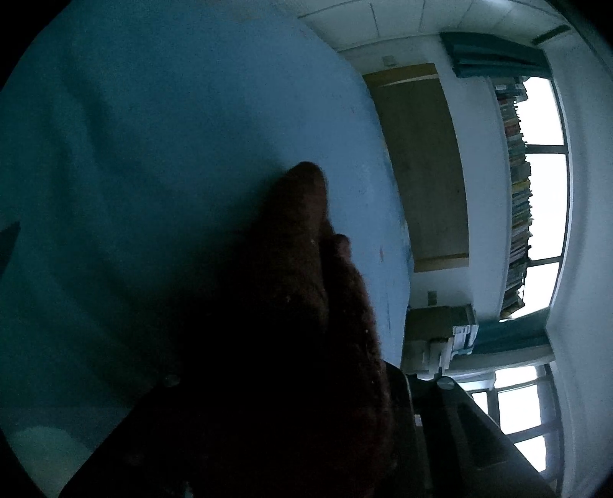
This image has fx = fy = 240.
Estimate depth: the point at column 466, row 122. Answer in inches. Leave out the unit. 49.4
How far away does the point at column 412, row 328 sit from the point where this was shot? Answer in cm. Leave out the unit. 196.3
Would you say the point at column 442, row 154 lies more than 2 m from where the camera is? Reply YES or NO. NO.
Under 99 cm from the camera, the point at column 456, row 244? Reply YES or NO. NO.
